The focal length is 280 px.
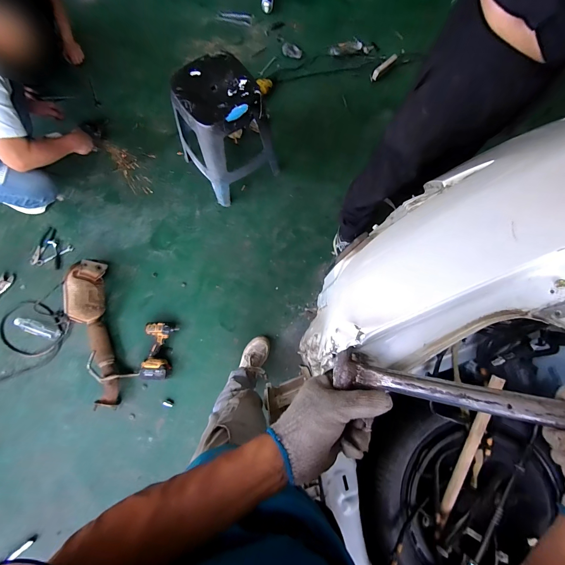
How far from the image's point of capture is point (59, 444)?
1359mm

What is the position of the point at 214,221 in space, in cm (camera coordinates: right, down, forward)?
(-34.8, -31.0, 143.0)

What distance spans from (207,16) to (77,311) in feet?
6.27

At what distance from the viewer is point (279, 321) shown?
52.21 inches

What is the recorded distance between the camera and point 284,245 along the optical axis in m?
1.42

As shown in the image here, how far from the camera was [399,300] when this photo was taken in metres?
0.33

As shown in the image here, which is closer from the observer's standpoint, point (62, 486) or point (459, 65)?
point (459, 65)

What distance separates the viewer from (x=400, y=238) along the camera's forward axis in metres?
0.38

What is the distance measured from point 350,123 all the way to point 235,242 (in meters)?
0.93

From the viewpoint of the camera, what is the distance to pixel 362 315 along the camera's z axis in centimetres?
32.6

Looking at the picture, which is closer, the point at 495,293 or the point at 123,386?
the point at 495,293

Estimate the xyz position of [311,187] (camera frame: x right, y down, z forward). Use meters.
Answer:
(0.147, -0.486, 1.436)

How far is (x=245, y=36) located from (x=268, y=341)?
72.72 inches

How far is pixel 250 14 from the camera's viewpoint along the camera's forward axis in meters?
1.75

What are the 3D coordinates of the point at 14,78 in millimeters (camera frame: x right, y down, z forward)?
(-1051, -798, 1101)

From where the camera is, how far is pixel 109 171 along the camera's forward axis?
145.7 cm

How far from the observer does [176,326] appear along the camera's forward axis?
1303 mm

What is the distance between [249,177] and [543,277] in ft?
4.49

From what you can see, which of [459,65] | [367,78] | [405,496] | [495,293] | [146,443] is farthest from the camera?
[367,78]

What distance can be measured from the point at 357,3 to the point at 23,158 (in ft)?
6.90

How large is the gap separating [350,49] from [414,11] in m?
0.53

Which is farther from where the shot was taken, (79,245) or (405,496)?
(79,245)

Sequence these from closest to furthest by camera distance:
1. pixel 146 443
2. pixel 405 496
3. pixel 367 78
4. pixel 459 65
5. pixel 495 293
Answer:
pixel 495 293 < pixel 459 65 < pixel 405 496 < pixel 146 443 < pixel 367 78
